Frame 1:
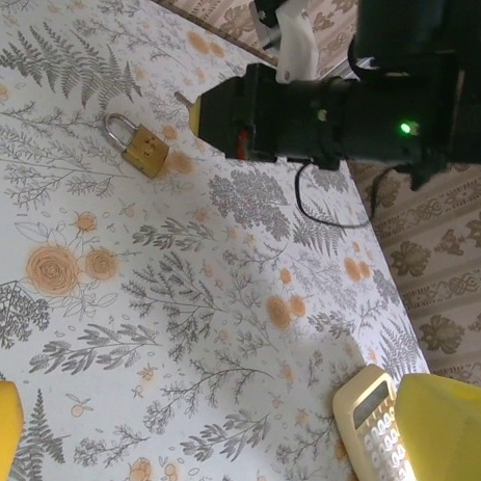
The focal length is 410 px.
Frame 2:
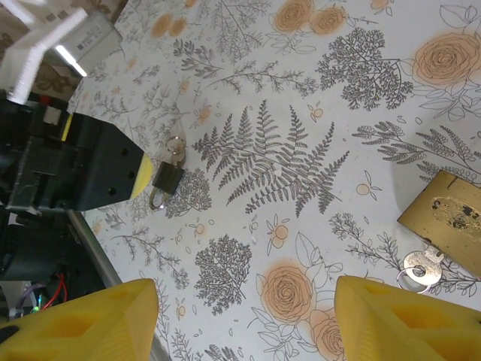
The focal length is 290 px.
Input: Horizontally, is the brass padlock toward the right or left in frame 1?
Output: Left.
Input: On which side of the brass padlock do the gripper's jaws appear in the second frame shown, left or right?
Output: Left.
